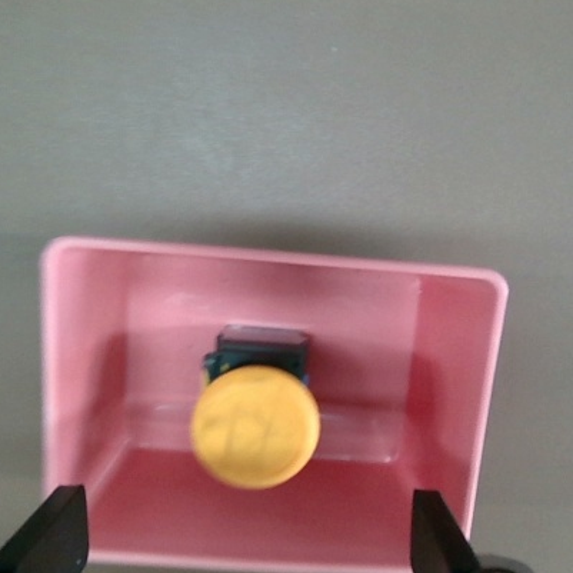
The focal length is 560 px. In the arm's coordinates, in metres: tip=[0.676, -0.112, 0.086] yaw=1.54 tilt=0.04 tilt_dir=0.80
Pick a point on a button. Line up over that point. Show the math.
Button: at (255, 429)
Where the gripper would land: (255, 490)
Error right in the image ≈ 0.000 m
Error up in the image ≈ 0.021 m
Image right, in the arm's axes = (cos(yaw), sin(yaw)) = (cos(1.54), sin(1.54)) = (0.031, 1.000)
Image up, in the arm's axes = (-sin(yaw), cos(yaw)) = (-1.000, 0.031)
Move = error right × image right + error up × image up = 0.000 × (0.031, 1.000) + 0.021 × (-1.000, 0.031) = (-0.021, 0.001) m
New position = tip + move = (0.676, -0.112) + (-0.021, 0.001) = (0.655, -0.111) m
Length of the move = √((-0.021)² + 0.001²) = 0.021 m
Lined up already (within 0.02 m)? 0.021 ≥ 0.02, so no
